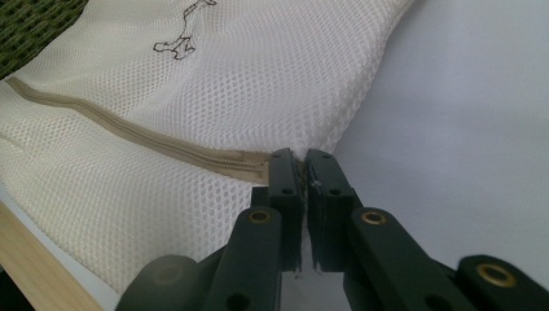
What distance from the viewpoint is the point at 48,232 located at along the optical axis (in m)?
0.183

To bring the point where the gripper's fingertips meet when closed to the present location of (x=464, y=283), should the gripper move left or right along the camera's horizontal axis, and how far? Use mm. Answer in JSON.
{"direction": "right", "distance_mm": 28}

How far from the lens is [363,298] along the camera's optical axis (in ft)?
0.212

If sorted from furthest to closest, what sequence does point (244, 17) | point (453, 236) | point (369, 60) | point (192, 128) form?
1. point (244, 17)
2. point (192, 128)
3. point (369, 60)
4. point (453, 236)

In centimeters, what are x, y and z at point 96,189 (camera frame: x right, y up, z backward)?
(-11.8, -2.3, -18.5)

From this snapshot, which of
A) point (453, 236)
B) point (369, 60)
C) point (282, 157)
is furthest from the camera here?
point (369, 60)

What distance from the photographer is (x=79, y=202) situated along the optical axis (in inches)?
7.24

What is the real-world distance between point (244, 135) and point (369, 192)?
0.255 feet

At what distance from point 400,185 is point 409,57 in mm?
93

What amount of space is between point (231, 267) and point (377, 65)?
0.520 ft

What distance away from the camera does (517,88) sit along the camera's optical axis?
15.8 cm

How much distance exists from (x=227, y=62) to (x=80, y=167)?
0.132 m

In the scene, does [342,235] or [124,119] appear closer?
[342,235]

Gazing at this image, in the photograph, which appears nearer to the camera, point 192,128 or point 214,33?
point 192,128

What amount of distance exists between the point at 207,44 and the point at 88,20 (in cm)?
19.9

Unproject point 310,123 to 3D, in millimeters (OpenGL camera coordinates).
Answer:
(18, 15, -138)

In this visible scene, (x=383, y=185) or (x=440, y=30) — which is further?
(x=440, y=30)

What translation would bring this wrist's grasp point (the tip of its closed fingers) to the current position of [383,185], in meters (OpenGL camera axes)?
(0.050, -0.010, -0.037)

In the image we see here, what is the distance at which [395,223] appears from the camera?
6.7cm

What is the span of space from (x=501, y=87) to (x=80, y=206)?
26.8 cm

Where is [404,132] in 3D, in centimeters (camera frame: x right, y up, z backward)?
(7.5, 1.3, -16.1)

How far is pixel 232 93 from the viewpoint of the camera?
200 mm

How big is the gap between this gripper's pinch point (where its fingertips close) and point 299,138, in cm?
2.6

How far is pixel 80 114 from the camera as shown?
0.787ft

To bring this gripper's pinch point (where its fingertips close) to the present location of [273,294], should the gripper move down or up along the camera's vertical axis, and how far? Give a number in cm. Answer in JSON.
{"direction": "down", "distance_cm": 1.8}

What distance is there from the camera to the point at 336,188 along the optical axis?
0.079m

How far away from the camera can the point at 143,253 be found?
152mm
